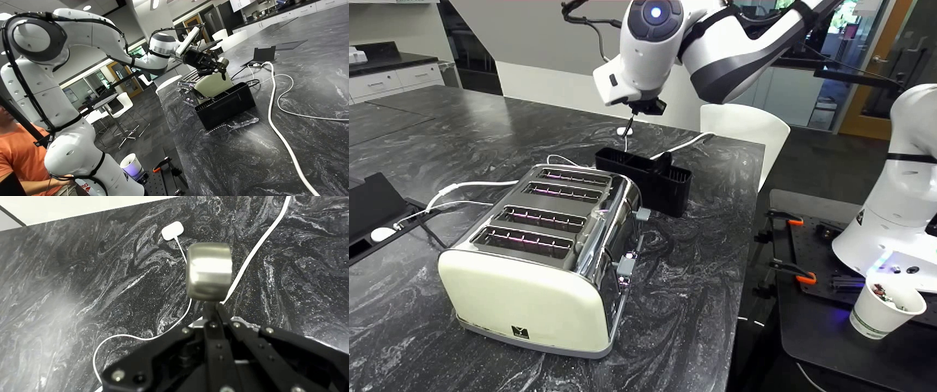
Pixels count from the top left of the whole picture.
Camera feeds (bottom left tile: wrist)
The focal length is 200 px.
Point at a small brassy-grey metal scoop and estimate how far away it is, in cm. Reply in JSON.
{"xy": [209, 272], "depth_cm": 13.0}
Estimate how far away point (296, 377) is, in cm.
7.5
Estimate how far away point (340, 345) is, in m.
0.310
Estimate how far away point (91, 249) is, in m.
0.661
